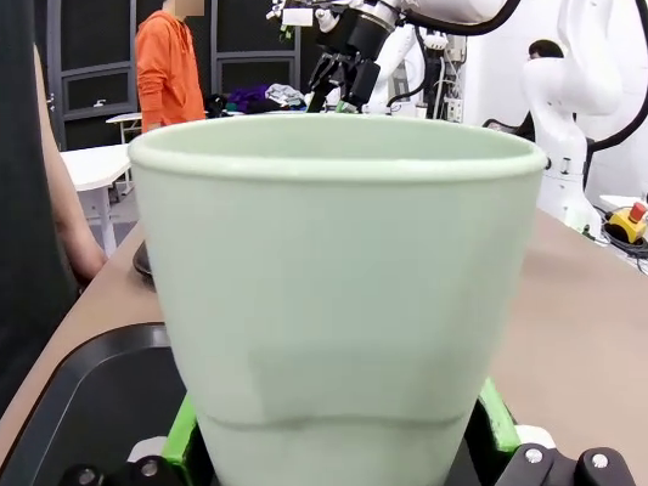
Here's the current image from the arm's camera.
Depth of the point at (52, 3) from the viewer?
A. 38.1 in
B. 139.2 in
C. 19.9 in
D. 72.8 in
B. 139.2 in
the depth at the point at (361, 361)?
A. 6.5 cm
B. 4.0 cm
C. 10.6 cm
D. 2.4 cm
A. 6.5 cm
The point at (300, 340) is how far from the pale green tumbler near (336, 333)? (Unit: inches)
0.2 in
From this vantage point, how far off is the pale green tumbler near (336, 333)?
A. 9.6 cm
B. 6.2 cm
B. 6.2 cm
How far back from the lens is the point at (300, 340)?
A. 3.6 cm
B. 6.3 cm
B. 6.3 cm
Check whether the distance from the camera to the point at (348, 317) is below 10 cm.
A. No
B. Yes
B. Yes
